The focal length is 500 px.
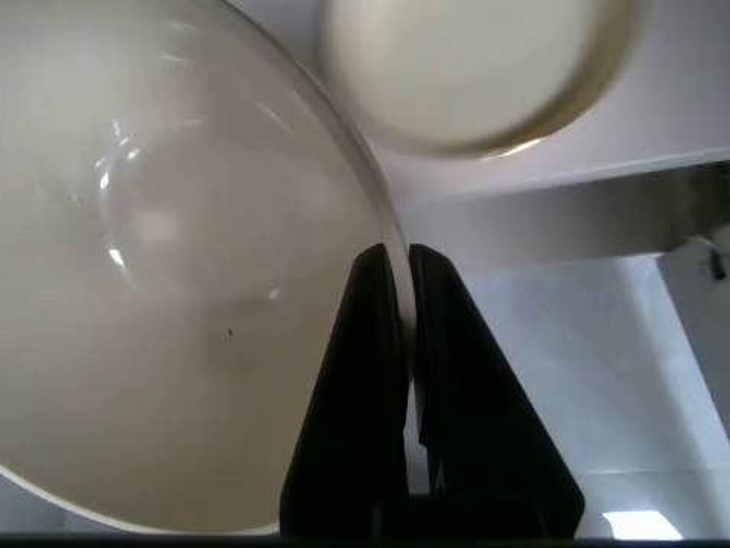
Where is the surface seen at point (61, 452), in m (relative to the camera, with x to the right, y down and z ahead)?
(-0.088, 0.052, 0.144)

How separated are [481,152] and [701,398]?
0.488 metres

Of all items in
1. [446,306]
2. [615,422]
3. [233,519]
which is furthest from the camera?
[615,422]

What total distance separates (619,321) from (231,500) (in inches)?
22.05

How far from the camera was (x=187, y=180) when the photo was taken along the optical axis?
156 millimetres

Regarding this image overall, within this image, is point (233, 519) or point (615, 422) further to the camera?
point (615, 422)

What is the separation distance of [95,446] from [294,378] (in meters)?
0.062

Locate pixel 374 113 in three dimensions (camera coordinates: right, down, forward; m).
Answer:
(0.005, -0.084, 0.260)

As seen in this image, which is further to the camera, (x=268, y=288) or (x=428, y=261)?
(x=268, y=288)

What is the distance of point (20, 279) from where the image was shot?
154mm

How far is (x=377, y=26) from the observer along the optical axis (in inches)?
10.46

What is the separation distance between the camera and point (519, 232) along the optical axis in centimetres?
49.9

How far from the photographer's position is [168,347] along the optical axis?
0.164m

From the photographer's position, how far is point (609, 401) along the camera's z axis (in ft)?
1.890

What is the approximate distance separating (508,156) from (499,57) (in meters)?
0.052

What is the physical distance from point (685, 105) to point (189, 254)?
0.220m

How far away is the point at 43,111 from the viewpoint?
0.465 ft

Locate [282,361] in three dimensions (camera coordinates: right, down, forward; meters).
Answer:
(-0.025, 0.027, 0.154)

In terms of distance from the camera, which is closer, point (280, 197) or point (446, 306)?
point (446, 306)

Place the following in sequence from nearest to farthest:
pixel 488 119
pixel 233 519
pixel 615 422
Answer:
pixel 233 519 → pixel 488 119 → pixel 615 422

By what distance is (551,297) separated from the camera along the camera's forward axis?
0.606 m

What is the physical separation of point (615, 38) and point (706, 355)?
1.086ft

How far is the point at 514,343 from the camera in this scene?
612 millimetres
